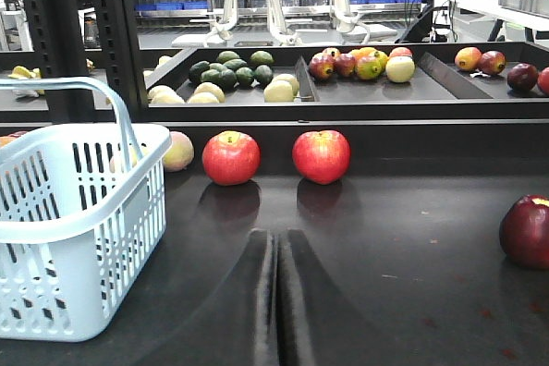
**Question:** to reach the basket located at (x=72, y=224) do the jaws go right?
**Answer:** Nope.

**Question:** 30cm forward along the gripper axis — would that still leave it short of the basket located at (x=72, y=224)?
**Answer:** Nope.

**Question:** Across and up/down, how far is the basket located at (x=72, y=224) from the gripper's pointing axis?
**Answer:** Left: 16.9cm, then down: 12.9cm.

